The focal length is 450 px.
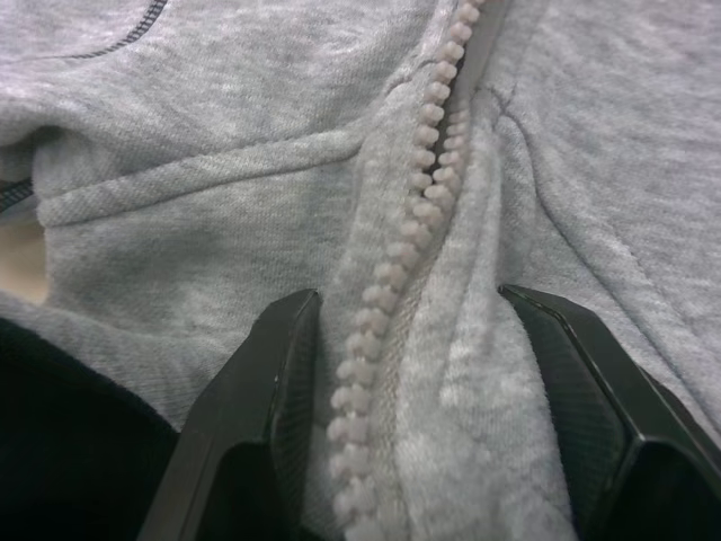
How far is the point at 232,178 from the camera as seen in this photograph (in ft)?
0.334

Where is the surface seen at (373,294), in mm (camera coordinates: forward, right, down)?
(81, 2, 4)

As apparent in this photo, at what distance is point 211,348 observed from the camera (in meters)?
0.093

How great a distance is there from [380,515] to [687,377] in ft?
0.226

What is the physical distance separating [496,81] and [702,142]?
0.175ft

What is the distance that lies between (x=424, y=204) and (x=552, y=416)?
1.70 inches

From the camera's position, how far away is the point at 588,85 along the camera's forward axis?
0.115m

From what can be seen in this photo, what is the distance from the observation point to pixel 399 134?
93 millimetres

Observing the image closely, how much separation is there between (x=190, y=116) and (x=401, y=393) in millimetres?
80

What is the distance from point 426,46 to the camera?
4.09 inches

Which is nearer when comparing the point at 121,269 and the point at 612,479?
the point at 612,479

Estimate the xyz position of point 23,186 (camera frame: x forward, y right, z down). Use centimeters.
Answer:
(10.7, -8.3, -2.1)

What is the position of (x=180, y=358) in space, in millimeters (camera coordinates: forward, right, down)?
(87, -35, 17)

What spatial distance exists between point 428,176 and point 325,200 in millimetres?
26

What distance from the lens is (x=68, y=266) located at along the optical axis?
9.7cm

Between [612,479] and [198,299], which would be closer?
[612,479]

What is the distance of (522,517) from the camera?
66 mm

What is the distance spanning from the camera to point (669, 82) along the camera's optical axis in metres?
0.114

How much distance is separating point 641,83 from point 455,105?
0.057 m

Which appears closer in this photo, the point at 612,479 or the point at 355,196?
the point at 612,479

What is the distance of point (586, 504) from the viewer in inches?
2.53
